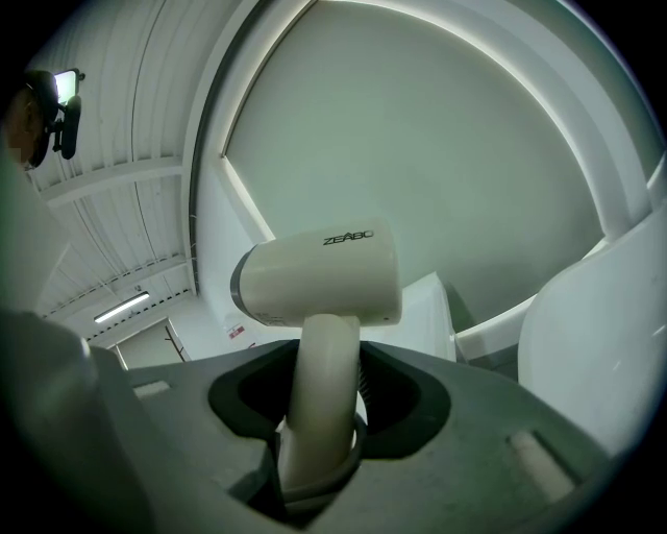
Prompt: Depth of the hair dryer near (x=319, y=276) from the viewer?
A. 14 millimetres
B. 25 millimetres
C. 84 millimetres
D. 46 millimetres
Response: C.

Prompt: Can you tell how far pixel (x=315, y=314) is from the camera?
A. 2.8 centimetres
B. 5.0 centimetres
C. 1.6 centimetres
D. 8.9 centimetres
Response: D.

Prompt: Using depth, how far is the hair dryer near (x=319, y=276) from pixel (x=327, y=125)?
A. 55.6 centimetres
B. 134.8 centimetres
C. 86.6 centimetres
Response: C.

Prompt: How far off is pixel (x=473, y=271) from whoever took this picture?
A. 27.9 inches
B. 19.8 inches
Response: B.

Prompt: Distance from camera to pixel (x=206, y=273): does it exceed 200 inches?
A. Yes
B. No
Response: B.

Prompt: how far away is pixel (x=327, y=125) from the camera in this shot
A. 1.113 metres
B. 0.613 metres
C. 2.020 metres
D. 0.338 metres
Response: B.

